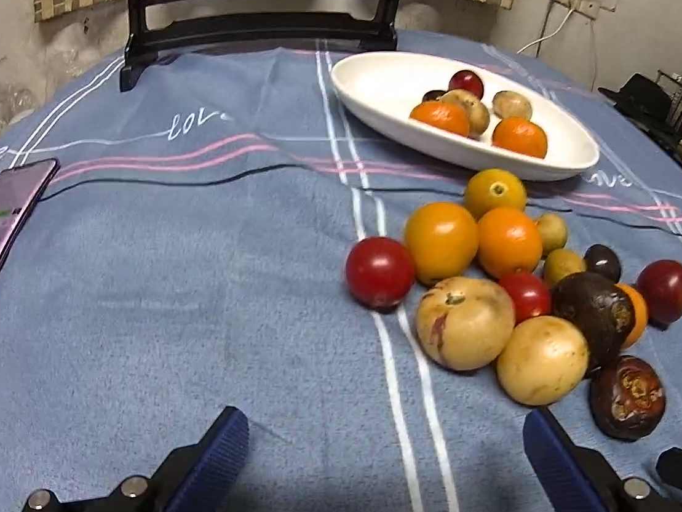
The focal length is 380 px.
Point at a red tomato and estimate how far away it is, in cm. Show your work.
Pixel: (379, 263)
Endpoints: (380, 237), (380, 309)
Apparent size = 309 - 237 = 72 px
Real size: about 3.1 cm
Depth = focal length * real size / apparent size = 380 * 3.1 / 72 = 16.4 cm
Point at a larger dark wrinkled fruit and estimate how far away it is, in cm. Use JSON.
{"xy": [625, 391], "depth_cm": 14.1}
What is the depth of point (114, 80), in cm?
31.2
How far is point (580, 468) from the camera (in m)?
0.077
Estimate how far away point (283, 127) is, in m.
0.269
